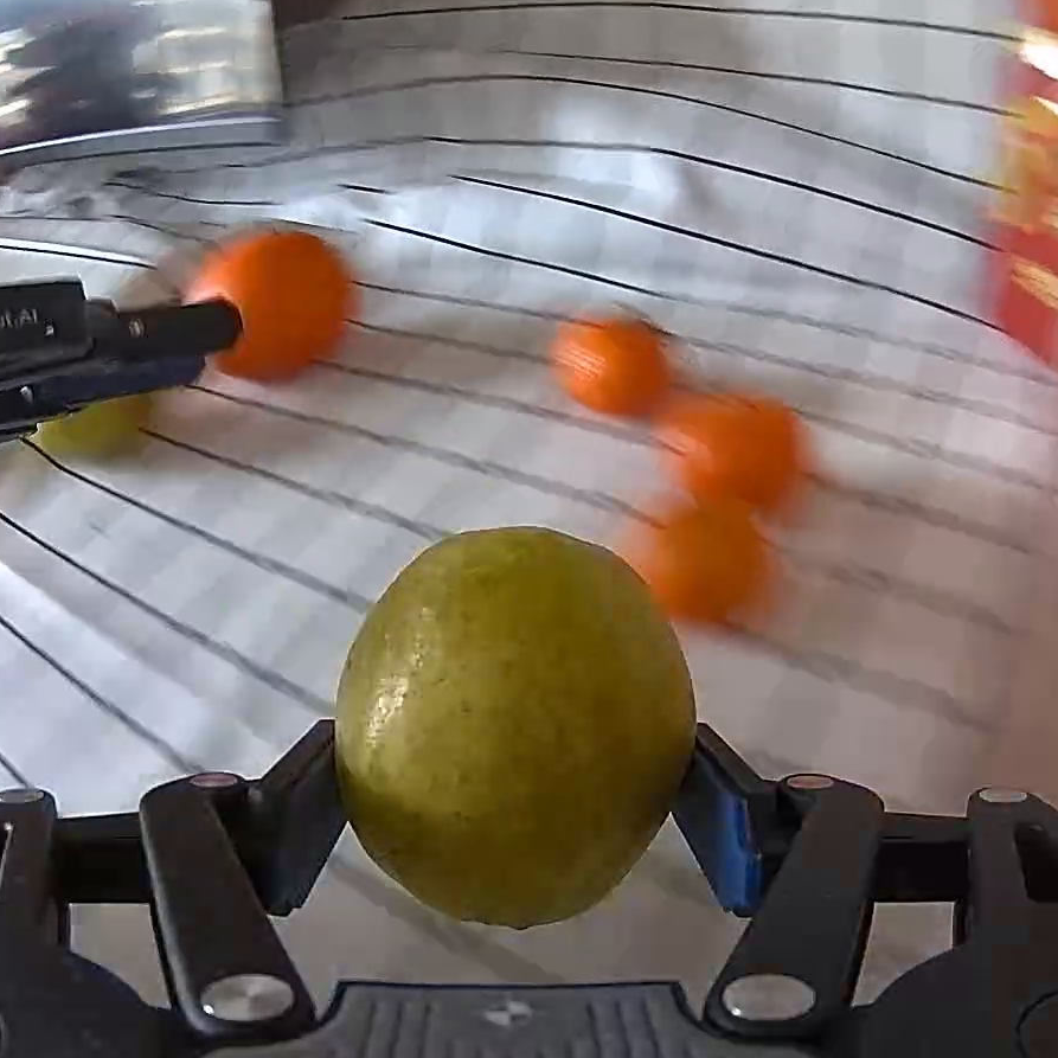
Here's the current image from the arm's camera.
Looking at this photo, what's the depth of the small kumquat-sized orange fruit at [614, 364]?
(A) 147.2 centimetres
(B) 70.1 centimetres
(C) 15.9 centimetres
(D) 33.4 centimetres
(D) 33.4 centimetres
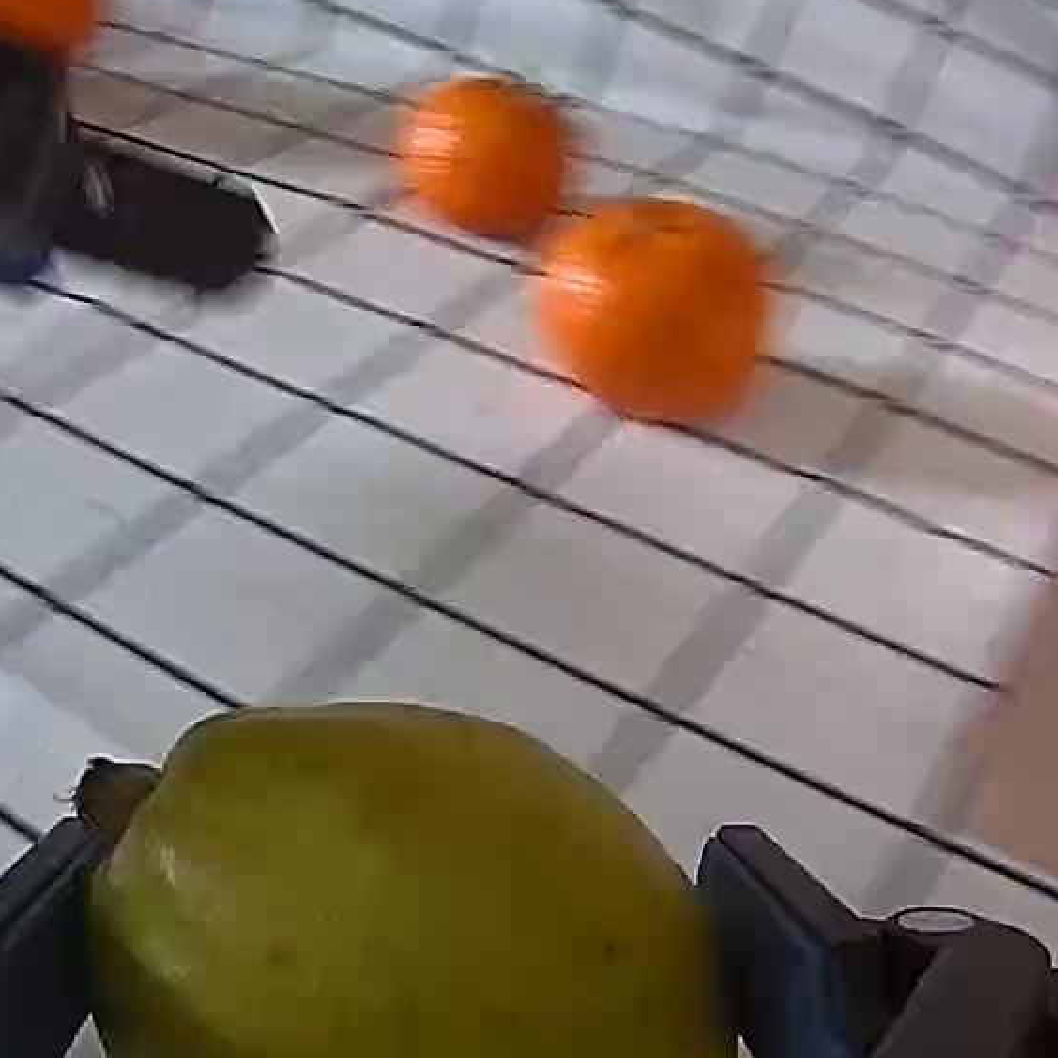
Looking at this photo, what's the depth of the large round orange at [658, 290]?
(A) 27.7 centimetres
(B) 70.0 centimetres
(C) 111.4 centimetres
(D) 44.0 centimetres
(A) 27.7 centimetres
